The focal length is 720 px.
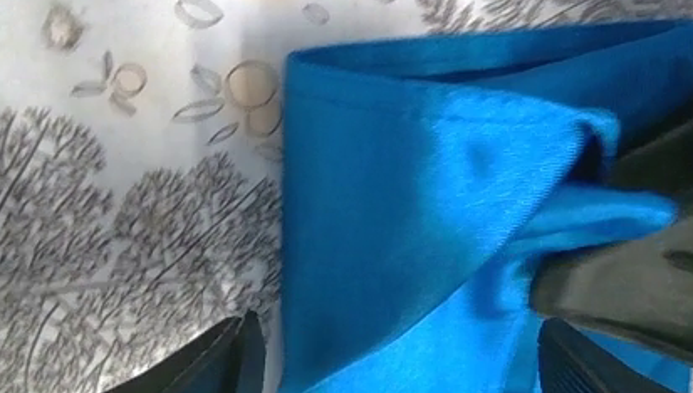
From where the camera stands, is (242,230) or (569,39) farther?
(569,39)

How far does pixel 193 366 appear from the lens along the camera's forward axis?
112 millimetres

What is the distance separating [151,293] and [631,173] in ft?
0.424

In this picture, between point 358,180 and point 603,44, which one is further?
point 603,44

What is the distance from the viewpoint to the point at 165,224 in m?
0.147

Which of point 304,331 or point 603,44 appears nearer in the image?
point 304,331

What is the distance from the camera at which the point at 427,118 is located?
0.437ft

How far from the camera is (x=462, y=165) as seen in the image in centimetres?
13.5

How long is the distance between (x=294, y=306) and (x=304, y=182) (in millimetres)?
28

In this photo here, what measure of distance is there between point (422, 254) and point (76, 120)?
0.218 feet

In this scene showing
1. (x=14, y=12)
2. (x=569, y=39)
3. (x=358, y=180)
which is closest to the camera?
(x=14, y=12)

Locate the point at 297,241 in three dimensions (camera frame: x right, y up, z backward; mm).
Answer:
(-10, -9, -151)

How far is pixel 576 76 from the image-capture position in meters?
0.186

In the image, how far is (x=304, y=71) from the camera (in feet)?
0.466

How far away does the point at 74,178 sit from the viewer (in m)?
0.134

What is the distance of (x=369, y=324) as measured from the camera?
14.5cm

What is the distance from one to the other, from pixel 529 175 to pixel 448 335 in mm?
55

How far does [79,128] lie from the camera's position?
13.1 cm

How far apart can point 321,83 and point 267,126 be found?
0.75 inches

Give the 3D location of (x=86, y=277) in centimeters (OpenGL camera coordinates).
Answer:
(-4.9, -1.6, -14.0)

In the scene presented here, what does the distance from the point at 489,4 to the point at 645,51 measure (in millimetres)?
53

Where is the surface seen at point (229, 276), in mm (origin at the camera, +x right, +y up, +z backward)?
(-25, -18, -159)

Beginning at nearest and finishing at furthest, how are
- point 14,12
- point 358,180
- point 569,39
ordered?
1. point 14,12
2. point 358,180
3. point 569,39
